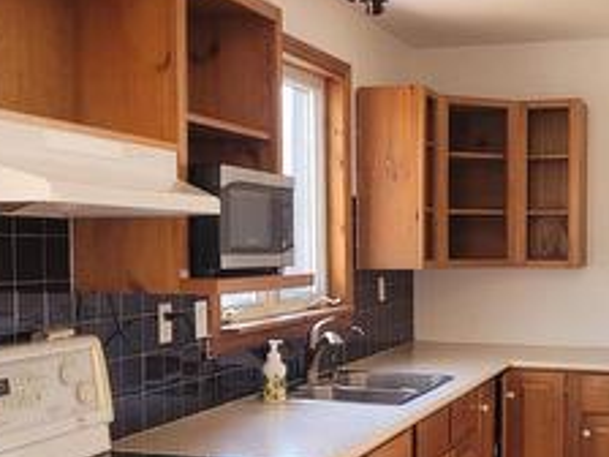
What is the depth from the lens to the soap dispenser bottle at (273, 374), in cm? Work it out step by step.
Edge pixels: (274, 339), (274, 402)
True size parallel to the image plane ~ 20.4 cm
Size in the image = 402 - 339 = 63 px
Focal length ~ 1020 px
Distance = focal length * true size / size in the image = 1020 * 20.4 / 63 = 330.3 cm
